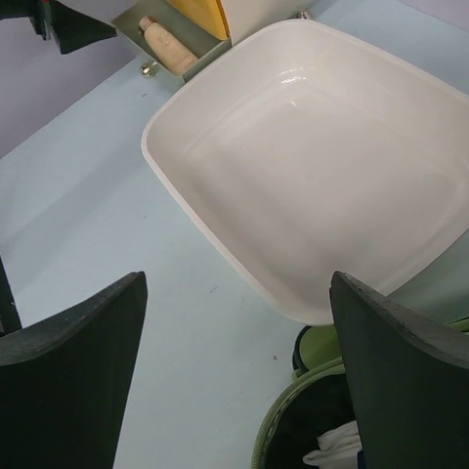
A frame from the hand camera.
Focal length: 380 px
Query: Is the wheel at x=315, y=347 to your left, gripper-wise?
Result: no
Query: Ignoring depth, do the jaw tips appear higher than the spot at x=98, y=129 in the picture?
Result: No.
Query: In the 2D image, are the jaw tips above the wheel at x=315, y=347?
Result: Yes.
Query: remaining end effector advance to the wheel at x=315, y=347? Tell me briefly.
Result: It's 5.2cm.
